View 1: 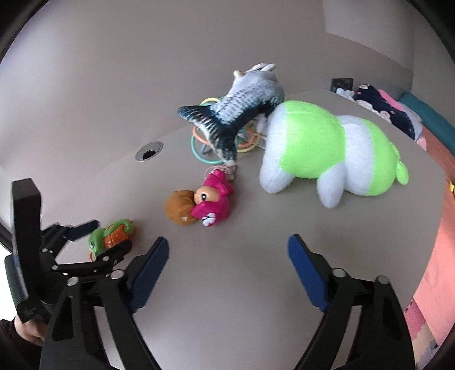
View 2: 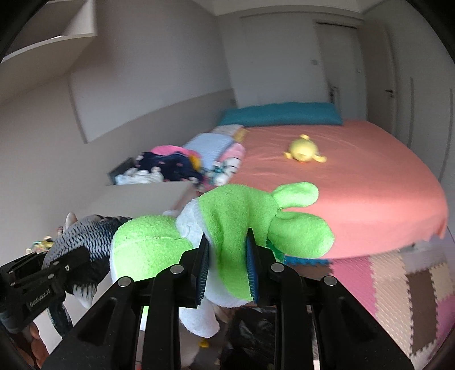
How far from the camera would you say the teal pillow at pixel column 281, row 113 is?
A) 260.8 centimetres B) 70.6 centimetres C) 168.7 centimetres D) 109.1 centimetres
C
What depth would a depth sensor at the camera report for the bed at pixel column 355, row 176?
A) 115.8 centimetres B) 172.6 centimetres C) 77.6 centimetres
C
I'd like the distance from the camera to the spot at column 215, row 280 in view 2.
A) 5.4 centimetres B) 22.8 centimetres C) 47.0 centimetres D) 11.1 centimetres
D
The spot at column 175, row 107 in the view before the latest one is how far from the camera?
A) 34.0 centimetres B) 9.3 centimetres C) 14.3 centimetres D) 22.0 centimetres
A
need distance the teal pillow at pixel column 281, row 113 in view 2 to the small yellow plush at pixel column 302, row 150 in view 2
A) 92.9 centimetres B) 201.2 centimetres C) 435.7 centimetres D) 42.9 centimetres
A
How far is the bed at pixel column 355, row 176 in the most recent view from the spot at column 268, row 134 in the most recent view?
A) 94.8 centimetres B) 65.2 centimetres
A
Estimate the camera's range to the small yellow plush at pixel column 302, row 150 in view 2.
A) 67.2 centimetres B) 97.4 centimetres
B
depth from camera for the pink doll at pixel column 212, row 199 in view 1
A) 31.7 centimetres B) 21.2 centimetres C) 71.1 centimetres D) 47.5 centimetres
B
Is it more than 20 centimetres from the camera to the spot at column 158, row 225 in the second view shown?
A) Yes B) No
B
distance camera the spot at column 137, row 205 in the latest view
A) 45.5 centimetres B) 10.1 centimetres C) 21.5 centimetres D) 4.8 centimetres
A
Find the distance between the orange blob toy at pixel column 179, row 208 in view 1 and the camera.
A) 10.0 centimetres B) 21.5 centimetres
B
